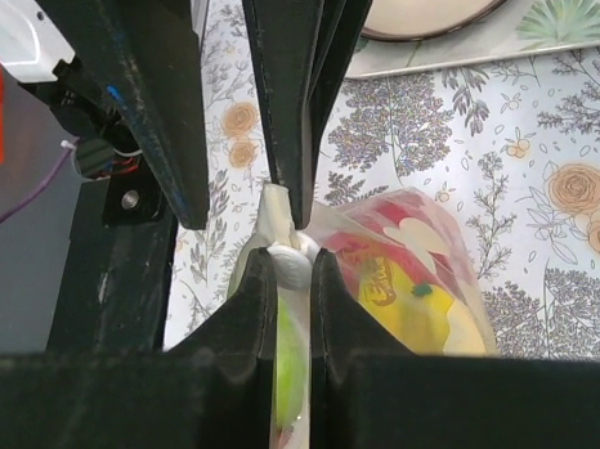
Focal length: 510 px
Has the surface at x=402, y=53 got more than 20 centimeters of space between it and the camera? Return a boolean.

true

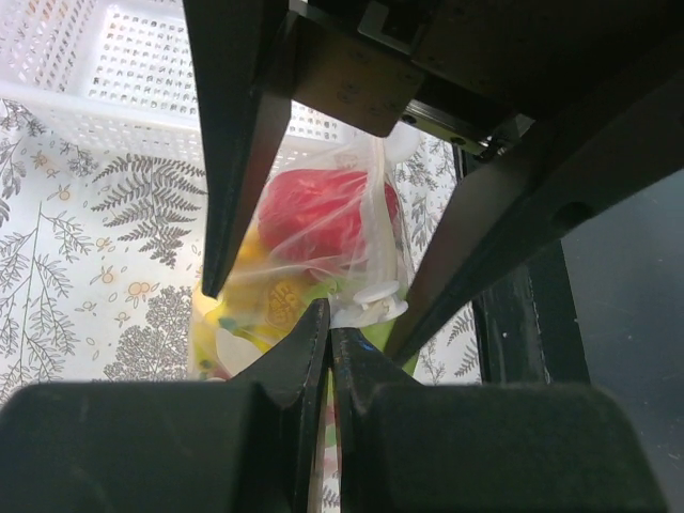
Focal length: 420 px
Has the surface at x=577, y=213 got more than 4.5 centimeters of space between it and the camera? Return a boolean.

true

